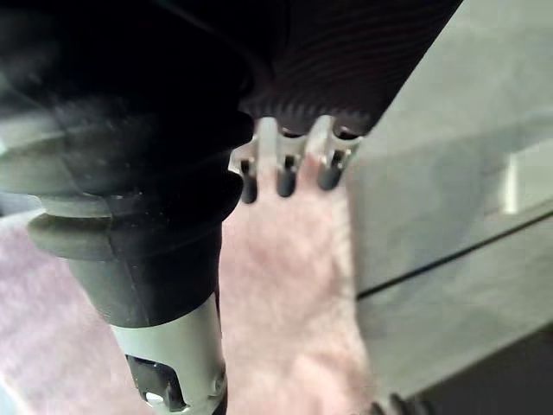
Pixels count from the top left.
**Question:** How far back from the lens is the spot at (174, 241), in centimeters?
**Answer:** about 6.1 cm

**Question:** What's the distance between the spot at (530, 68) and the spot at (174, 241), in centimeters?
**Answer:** about 57.7 cm

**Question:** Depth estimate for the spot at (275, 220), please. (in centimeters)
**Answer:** about 30.7 cm

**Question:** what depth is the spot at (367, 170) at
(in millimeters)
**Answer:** about 361 mm

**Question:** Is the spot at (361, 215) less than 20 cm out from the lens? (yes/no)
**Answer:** no

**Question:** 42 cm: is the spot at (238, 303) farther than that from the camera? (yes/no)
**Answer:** no

